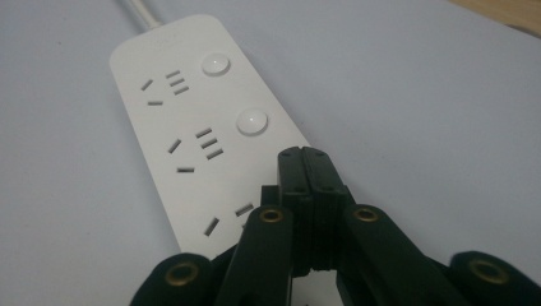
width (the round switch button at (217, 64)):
1.4 centimeters.
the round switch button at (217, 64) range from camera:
14.1 centimeters.
